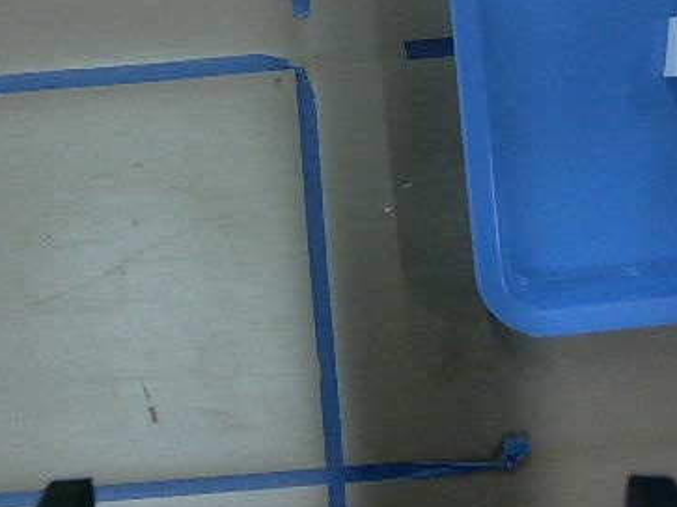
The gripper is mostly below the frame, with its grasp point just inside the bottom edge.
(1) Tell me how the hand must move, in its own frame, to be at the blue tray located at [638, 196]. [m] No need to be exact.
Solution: right: 0.18, up: 0.01, forward: 0.33
